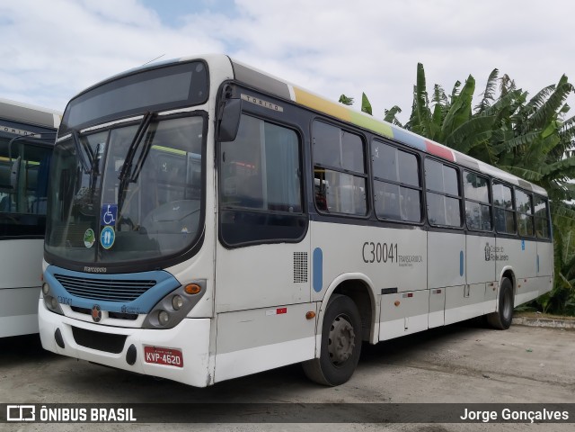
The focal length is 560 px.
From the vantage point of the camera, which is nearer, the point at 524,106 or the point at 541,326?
the point at 541,326

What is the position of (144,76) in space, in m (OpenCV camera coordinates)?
(-1.32, -1.28, 5.19)

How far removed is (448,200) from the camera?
868cm

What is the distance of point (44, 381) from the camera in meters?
5.90

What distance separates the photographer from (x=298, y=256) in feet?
17.6

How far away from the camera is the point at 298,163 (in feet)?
18.3

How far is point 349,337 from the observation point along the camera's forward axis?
20.3 feet

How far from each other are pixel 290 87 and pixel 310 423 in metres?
3.19

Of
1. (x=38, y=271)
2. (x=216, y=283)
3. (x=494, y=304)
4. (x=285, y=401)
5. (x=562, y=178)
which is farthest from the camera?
(x=562, y=178)

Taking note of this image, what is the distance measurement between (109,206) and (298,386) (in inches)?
109

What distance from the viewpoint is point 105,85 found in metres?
5.52

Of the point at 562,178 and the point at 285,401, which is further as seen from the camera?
the point at 562,178

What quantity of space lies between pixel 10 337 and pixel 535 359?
7.63m

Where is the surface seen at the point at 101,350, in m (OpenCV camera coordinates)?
(-1.59, 1.15, 4.82)

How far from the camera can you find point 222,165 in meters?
4.67

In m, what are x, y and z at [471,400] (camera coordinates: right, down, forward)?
(1.89, 1.89, 5.79)

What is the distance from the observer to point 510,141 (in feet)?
51.6

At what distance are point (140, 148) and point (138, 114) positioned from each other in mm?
360

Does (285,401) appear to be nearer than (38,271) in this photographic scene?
Yes

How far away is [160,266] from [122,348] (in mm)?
784

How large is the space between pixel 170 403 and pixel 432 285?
4184 mm

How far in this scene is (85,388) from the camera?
562cm

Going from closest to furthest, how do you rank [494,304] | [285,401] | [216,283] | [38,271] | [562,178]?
1. [216,283]
2. [285,401]
3. [38,271]
4. [494,304]
5. [562,178]
